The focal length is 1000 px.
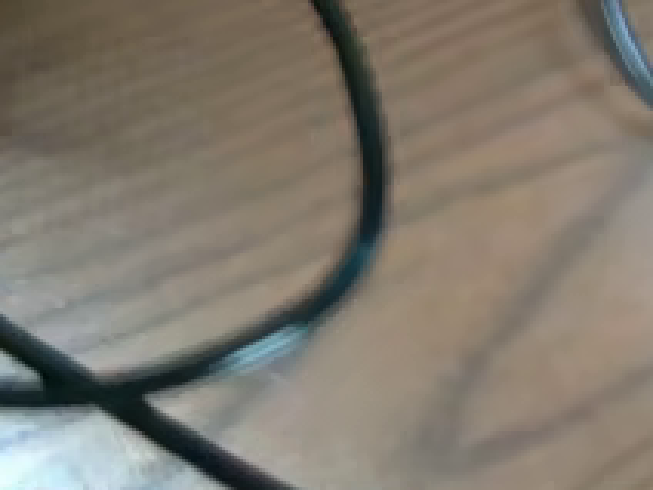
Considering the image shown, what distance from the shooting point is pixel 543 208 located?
0.254 m

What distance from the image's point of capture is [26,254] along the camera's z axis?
0.605 ft

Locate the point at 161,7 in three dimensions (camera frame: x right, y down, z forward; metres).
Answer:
(-0.032, -0.046, 0.192)

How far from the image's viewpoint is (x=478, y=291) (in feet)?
0.808

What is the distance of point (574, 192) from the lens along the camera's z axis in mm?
259

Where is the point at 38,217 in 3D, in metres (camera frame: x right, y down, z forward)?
(-0.055, -0.005, 0.185)

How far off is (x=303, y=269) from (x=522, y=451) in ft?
0.273

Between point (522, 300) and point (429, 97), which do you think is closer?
point (429, 97)

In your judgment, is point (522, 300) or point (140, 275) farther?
point (522, 300)

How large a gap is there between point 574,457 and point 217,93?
141mm

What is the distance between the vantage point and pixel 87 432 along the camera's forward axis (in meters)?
0.197

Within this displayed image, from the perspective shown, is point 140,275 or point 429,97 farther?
point 429,97

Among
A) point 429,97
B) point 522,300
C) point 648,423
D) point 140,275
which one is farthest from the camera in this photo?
point 648,423

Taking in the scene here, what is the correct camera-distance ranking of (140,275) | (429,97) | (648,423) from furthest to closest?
1. (648,423)
2. (429,97)
3. (140,275)

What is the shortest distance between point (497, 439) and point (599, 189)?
68mm

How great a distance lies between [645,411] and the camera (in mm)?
284

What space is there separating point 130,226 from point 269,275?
0.034 m

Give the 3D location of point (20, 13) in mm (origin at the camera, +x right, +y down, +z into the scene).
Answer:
(-56, -42, 177)

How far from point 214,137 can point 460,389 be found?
9.1 cm

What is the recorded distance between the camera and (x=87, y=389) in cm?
19.5

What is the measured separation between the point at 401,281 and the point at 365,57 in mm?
52

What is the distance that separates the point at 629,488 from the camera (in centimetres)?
28.6

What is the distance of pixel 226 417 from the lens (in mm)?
214
